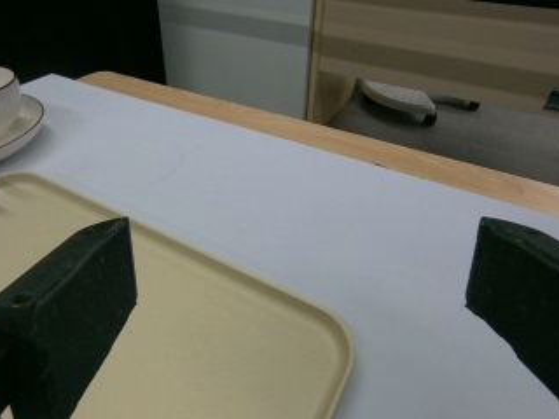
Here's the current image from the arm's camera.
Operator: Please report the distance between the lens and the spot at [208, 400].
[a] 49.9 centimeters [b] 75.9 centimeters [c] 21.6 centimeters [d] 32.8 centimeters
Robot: [c]
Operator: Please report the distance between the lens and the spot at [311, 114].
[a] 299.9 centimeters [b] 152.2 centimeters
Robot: [b]
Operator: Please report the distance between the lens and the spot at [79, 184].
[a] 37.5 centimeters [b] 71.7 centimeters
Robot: [a]
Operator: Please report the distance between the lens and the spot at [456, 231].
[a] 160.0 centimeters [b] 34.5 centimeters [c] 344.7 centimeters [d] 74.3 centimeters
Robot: [b]
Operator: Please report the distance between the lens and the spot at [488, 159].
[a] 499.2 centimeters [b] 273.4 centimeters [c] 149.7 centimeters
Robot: [c]
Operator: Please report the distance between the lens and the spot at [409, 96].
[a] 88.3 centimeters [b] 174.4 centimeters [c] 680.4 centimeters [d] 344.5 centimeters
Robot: [b]
